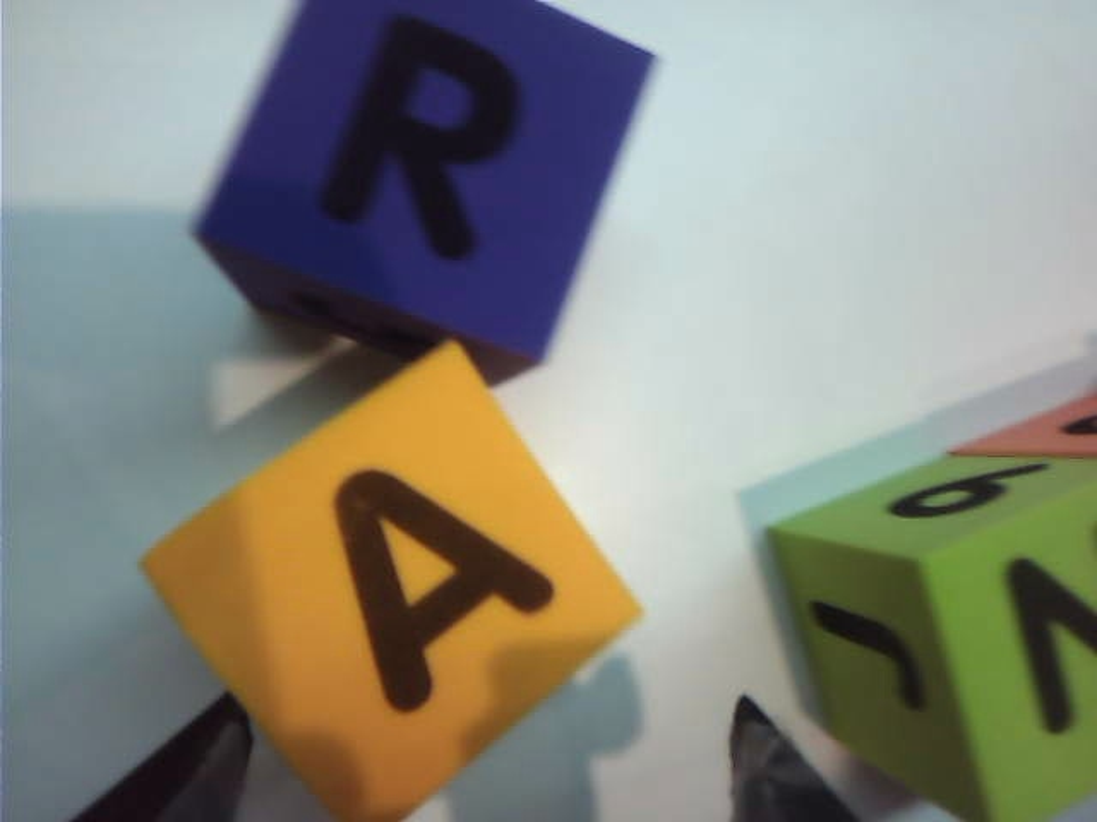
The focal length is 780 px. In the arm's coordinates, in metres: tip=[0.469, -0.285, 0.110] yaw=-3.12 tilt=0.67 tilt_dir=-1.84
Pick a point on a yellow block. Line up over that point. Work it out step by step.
Yellow block: at (389, 581)
Going straight down, the gripper lands at: (485, 720)
Error right in the image ≈ -0.013 m
Error up in the image ≈ 0.017 m
Image right, in the arm's axes = (cos(yaw), sin(yaw)) = (cos(-3.12), sin(-3.12)) = (-1.000, -0.022)
Image up, in the arm's axes = (-sin(yaw), cos(yaw)) = (0.022, -1.000)
Move = error right * image right + error up * image up = -0.013 * (-1.000, -0.022) + 0.017 * (0.022, -1.000) = (0.013, -0.017) m
New position = tip + move = (0.469, -0.285) + (0.013, -0.017) = (0.482, -0.302) m
Length of the move = sqrt(0.013^2 + (-0.017)^2) = 0.021 m
Lined up to begin with (within 0.02 m)? 0.021 >= 0.02, so no
